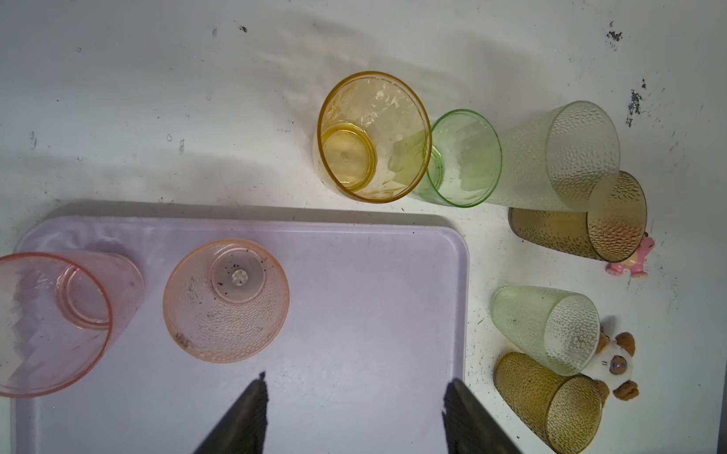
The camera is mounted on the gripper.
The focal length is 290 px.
### How far from the camera would you say pixel [359, 66] is, in mm? Roughly is fine. Reply in plain English.
The image puts pixel [359, 66] at a depth of 288 millimetres.

### What depth does the camera see pixel [685, 440] at, in mm? Roughly is fine. Reply in plain English.
Pixel [685, 440] lies at roughly 481 millimetres from the camera.

### Estimate depth: pixel [451, 91]. Answer in mm. Roughly is fine. Reply in plain English.
The distance from the camera to pixel [451, 91] is 321 millimetres.

### What is the distance between the camera and pixel [554, 373], in mm? Roughly is fine. Reply in plain English.
The range from the camera to pixel [554, 373] is 296 millimetres.

### Taking 200 millimetres as the threshold, is pixel [568, 42] beyond it from the camera? Reply YES or NO.
YES

